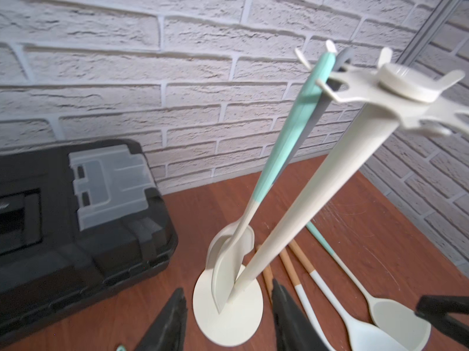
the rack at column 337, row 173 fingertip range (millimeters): 90
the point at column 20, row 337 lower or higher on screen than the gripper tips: lower
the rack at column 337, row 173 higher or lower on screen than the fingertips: higher
